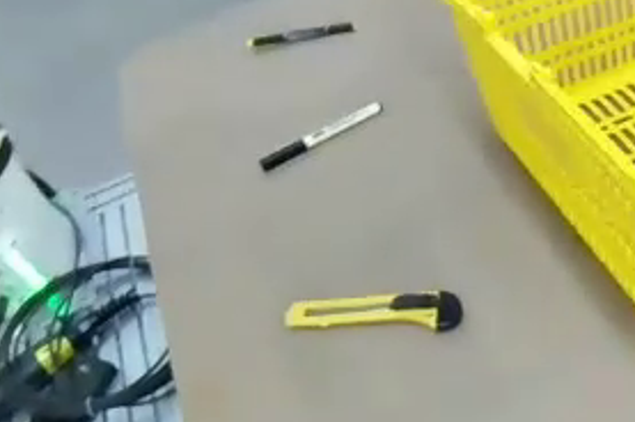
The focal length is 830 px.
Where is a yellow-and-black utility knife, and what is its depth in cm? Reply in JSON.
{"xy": [427, 308], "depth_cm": 64.9}
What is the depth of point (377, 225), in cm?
73.5
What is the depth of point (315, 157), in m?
0.814
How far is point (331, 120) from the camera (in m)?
0.845
